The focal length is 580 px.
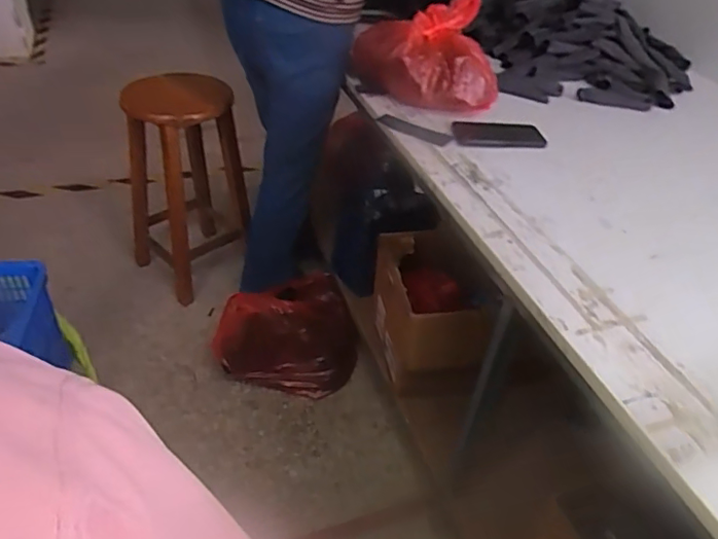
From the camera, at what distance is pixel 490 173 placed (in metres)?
0.98

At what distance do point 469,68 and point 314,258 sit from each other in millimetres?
942

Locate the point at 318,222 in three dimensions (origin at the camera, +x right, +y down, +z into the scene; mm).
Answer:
(-129, -148, 1821)

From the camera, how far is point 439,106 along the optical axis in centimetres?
114.0

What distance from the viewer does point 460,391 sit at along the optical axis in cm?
125.2

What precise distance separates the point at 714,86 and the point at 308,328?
1150 millimetres

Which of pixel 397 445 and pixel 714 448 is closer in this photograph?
pixel 714 448

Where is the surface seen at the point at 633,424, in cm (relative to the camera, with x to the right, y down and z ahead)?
(28.5, 16.1, 59.8)

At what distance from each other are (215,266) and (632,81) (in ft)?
4.46

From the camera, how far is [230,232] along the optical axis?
192.1 centimetres

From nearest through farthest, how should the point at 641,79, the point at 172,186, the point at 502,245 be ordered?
the point at 502,245 → the point at 641,79 → the point at 172,186

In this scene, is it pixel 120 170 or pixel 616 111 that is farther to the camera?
pixel 120 170

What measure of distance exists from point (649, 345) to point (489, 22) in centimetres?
109.7

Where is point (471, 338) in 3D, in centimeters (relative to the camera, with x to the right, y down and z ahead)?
(23.4, 14.4, 119.6)

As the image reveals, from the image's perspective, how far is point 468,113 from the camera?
1137 millimetres

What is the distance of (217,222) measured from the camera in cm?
193.9

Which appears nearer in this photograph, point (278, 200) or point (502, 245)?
point (502, 245)

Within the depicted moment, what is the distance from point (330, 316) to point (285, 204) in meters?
0.33

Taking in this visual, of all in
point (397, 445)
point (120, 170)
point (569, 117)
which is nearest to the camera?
point (569, 117)

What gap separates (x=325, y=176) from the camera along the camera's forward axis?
1.83m

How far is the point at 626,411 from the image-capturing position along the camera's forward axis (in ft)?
1.97

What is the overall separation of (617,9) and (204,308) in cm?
141.0

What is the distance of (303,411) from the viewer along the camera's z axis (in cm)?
150.0
